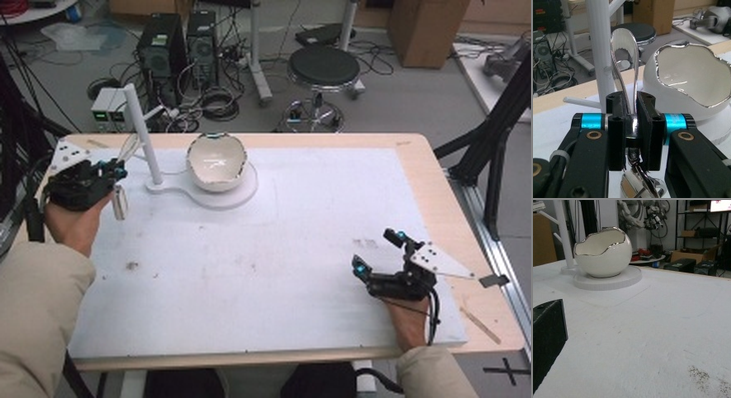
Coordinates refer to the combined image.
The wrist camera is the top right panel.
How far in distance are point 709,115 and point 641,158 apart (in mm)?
202

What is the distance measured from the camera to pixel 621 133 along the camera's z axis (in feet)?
0.259

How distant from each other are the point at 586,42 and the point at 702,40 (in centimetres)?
139.0

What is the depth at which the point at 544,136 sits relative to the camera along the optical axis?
28.5 centimetres

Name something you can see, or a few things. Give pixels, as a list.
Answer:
- silver key ring (625,62)

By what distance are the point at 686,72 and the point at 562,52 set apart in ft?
6.156

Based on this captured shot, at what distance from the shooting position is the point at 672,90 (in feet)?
0.792

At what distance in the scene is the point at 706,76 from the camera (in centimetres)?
31.8

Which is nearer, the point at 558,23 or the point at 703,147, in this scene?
the point at 703,147

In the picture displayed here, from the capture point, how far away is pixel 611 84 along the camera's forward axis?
0.656ft

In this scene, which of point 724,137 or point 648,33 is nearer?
point 724,137

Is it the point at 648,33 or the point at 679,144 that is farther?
the point at 648,33

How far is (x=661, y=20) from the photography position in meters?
2.311

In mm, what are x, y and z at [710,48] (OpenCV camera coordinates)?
(243, -159, 588)

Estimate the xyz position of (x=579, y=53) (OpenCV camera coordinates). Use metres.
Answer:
(-0.598, -0.520, 1.979)

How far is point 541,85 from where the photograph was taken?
149.7cm

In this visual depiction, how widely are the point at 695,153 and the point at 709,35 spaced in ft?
8.360

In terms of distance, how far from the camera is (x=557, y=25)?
2.388 m
